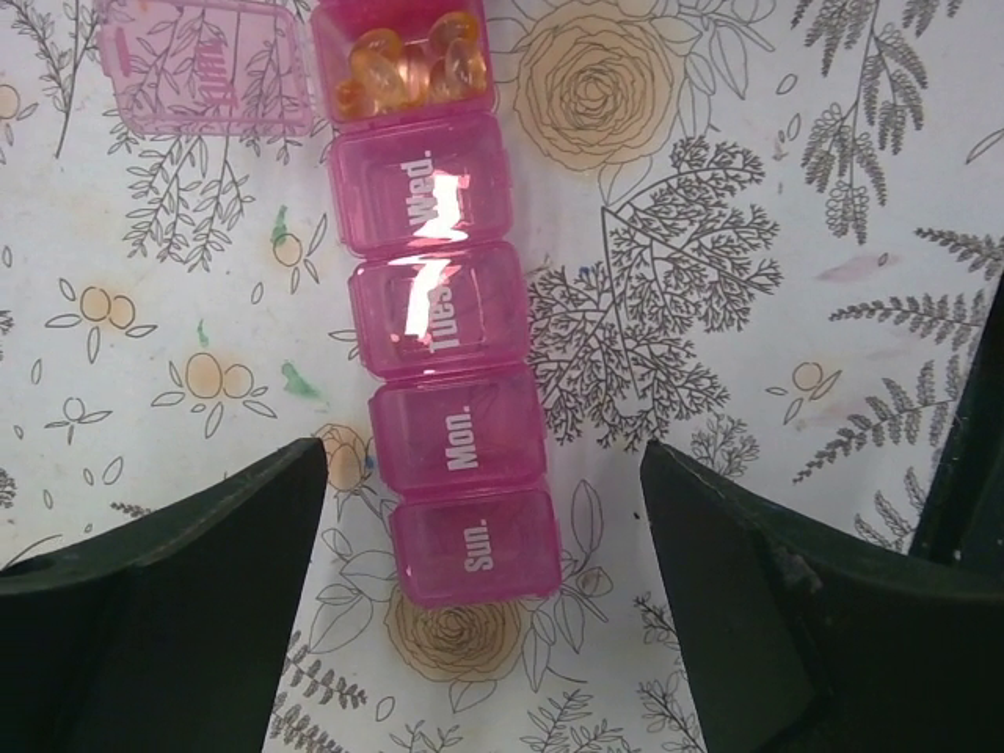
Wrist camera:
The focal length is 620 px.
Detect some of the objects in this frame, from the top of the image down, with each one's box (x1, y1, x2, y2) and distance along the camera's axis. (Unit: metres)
pink plastic pill organizer: [96, 0, 562, 607], 0.136 m
orange softgel capsule: [428, 11, 480, 55], 0.137 m
orange softgel capsule: [350, 28, 405, 61], 0.141 m
orange softgel capsule: [444, 39, 488, 97], 0.136 m
orange softgel capsule: [397, 44, 431, 107], 0.140 m
orange softgel capsule: [350, 49, 408, 110], 0.140 m
orange softgel capsule: [333, 80, 375, 119], 0.139 m

